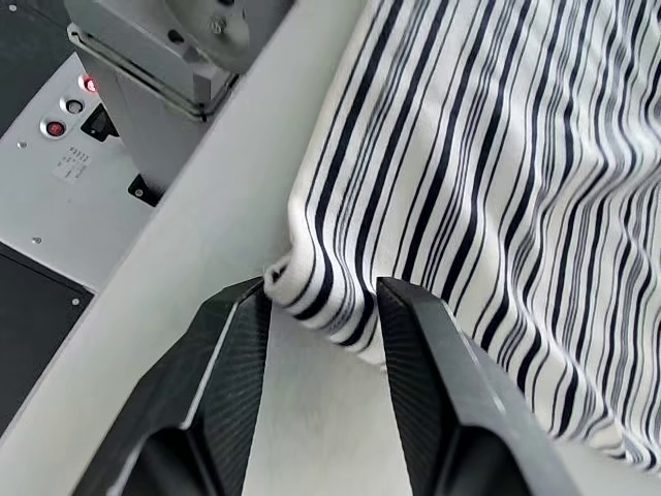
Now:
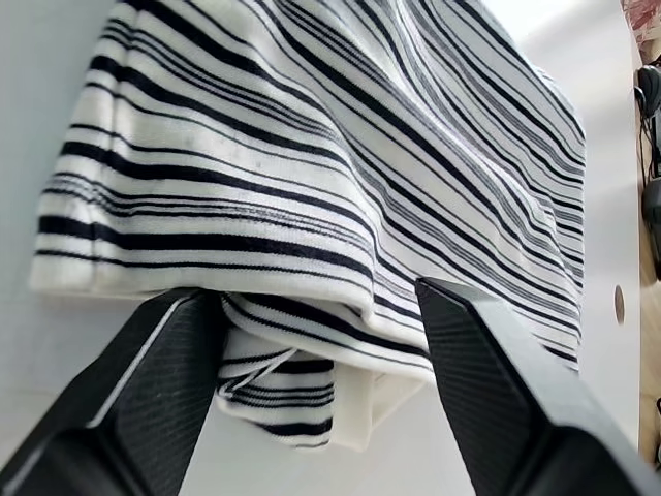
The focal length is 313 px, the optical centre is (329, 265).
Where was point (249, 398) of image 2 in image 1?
moved
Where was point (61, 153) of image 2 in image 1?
moved
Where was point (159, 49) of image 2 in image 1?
moved
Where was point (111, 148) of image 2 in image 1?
moved
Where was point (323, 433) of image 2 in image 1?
moved
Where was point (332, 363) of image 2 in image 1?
moved
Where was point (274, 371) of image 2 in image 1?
moved
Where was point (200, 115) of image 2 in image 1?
moved
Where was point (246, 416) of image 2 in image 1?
moved
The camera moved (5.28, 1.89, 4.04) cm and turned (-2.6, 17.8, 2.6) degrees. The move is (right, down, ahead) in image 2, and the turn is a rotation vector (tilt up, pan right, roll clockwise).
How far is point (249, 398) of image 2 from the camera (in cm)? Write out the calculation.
Match in image 1: it moved, so can't triangulate
Depth by eye ≈ 8.6 cm
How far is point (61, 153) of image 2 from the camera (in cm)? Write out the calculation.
Match in image 1: it moved, so can't triangulate
Depth by eye ≈ 7.2 cm
